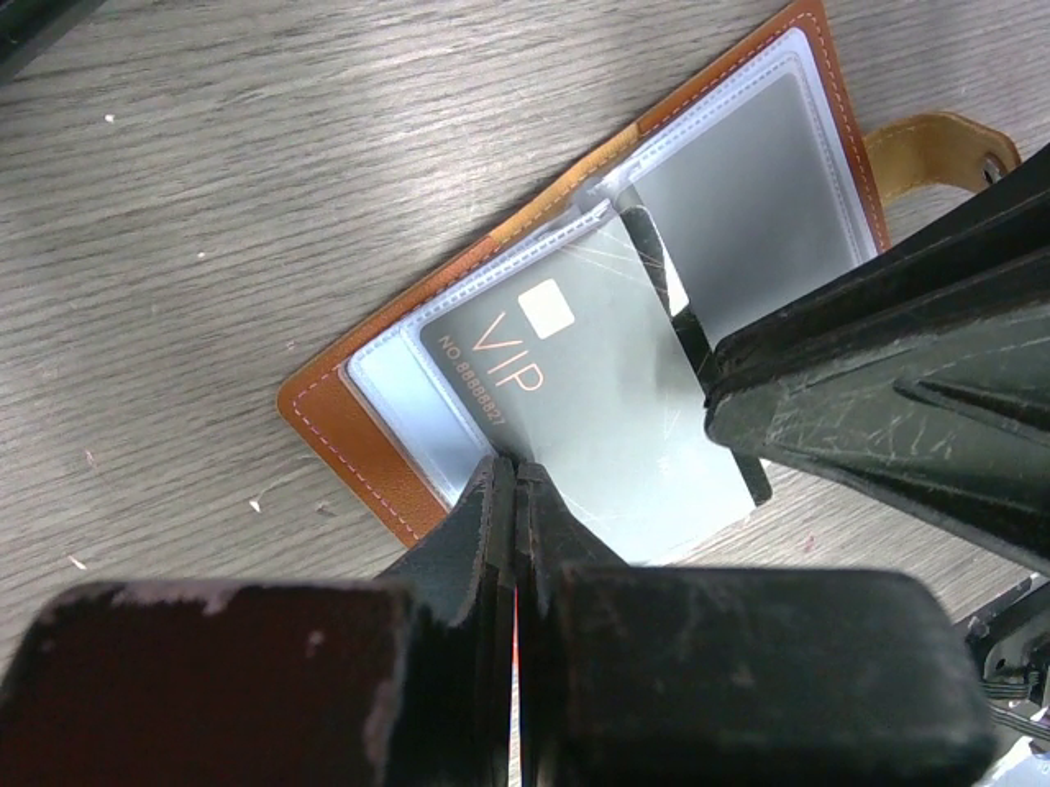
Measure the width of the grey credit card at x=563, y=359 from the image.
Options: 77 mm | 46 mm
46 mm
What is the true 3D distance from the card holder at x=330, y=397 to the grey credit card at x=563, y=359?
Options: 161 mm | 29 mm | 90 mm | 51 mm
51 mm
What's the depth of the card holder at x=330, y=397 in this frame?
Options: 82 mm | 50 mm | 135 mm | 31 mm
135 mm
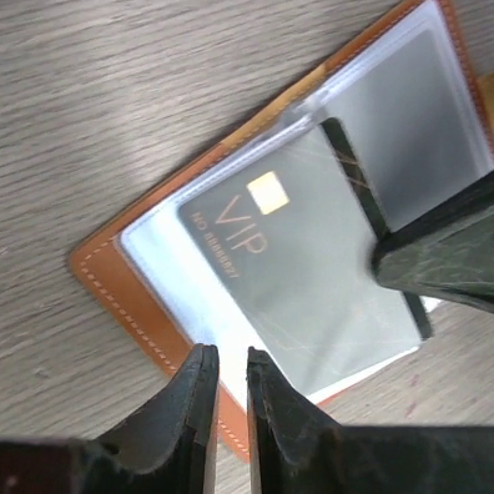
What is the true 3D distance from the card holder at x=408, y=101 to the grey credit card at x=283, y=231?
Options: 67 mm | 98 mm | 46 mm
67 mm
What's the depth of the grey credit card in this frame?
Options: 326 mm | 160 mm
160 mm
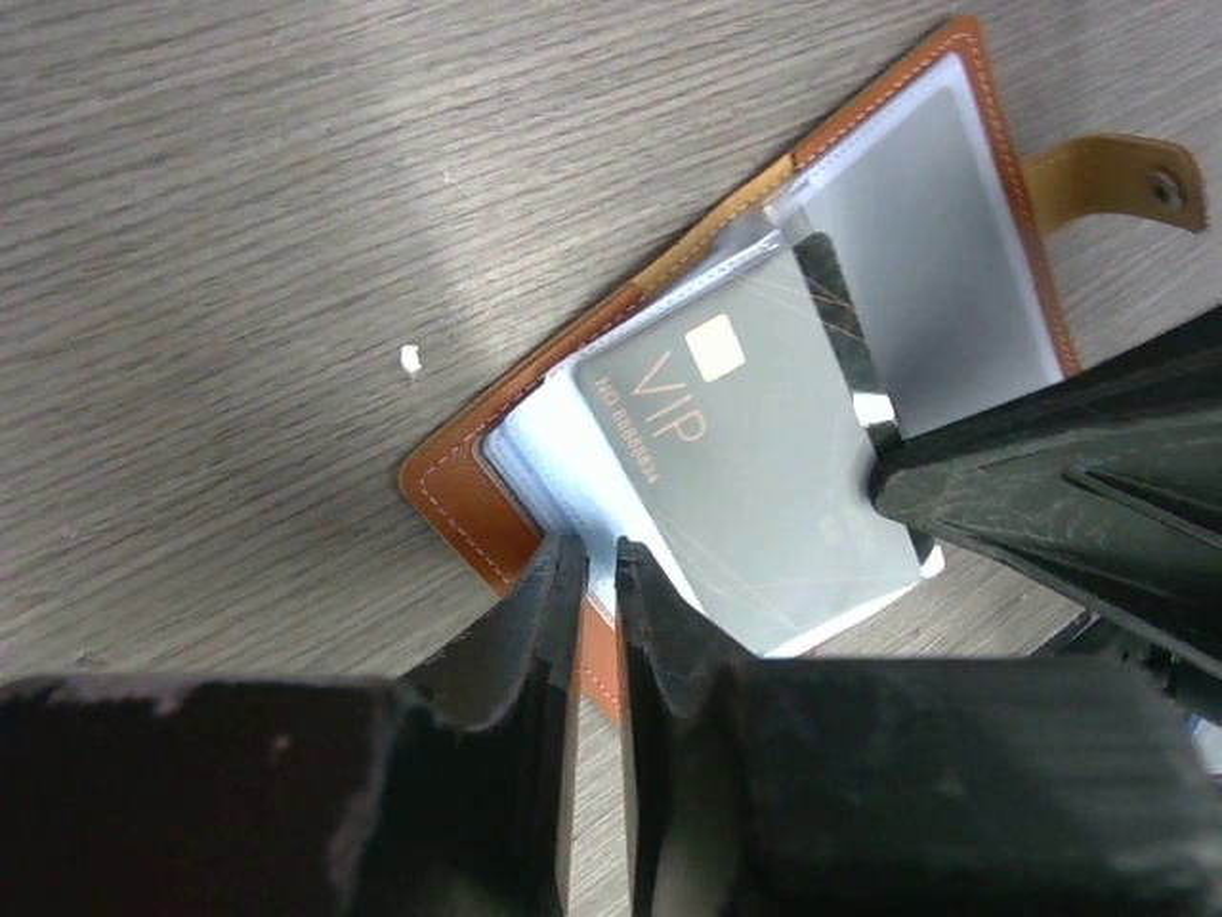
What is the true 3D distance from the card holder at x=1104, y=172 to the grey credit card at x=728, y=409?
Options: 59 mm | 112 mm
112 mm
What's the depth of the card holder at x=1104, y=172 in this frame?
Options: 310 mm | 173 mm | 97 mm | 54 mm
173 mm
